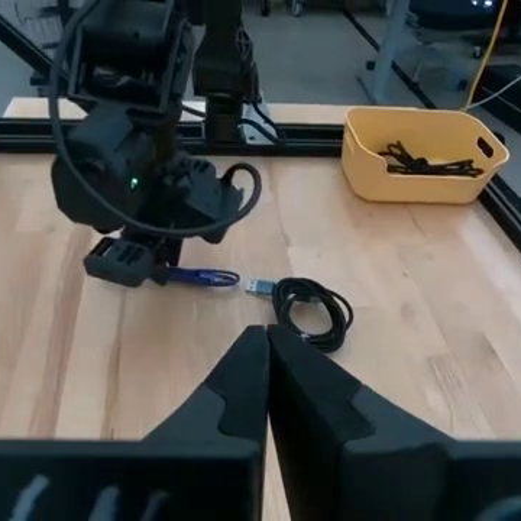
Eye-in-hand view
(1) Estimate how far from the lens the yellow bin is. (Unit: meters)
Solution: The depth is 0.689 meters.
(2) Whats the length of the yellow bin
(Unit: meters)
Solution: I make the yellow bin about 0.213 meters.
